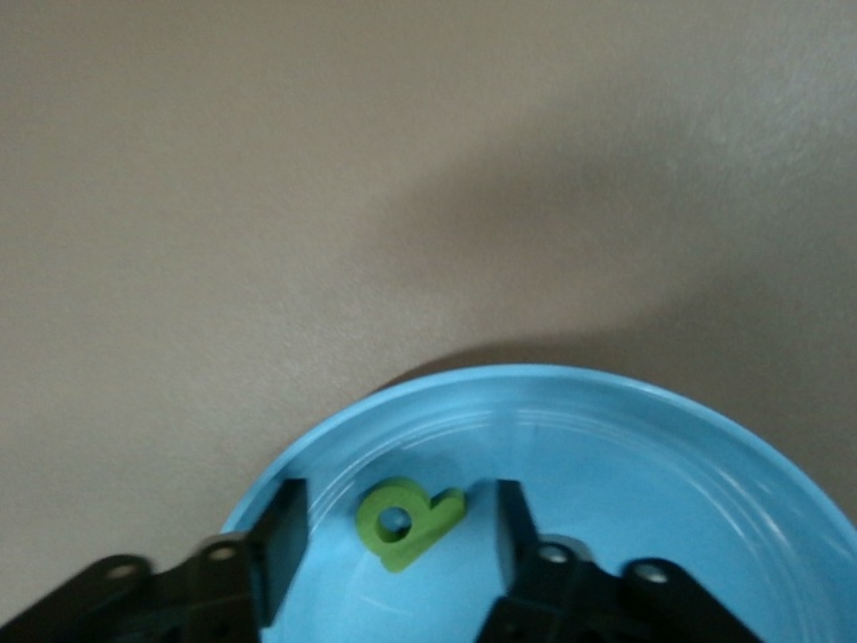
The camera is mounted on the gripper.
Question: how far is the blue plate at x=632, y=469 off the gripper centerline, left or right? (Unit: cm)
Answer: right 7.1

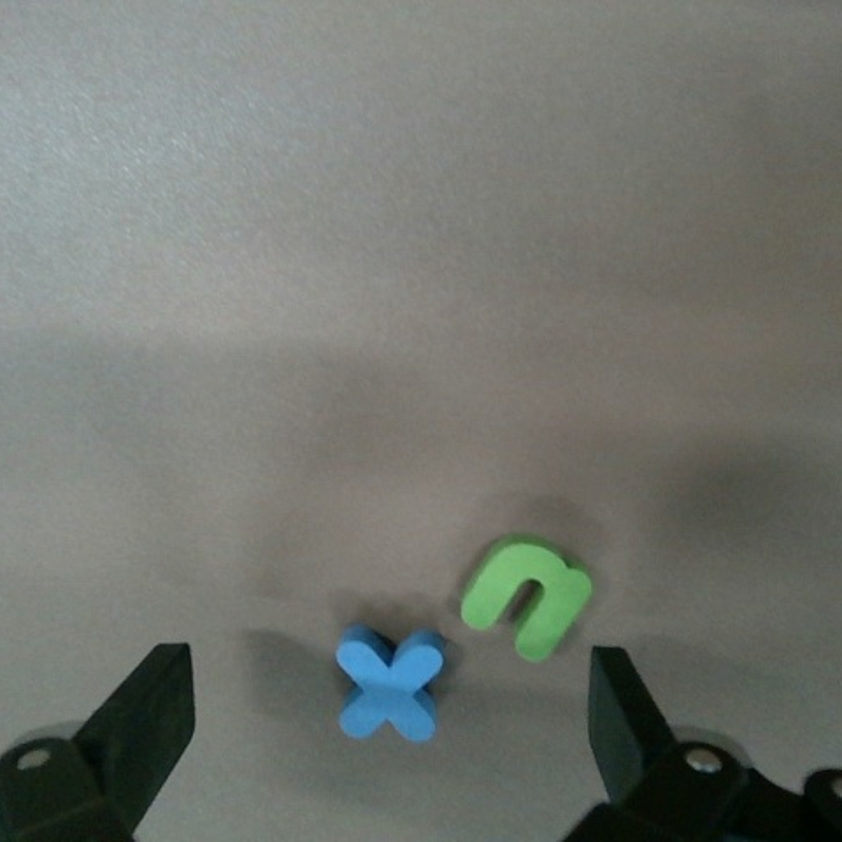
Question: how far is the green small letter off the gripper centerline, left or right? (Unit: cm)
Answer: right 2.9

